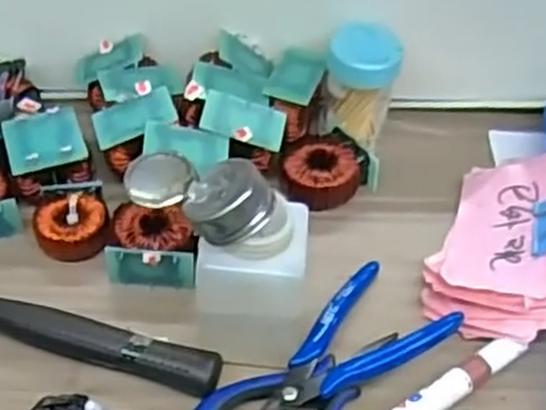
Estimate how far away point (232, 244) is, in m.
0.369
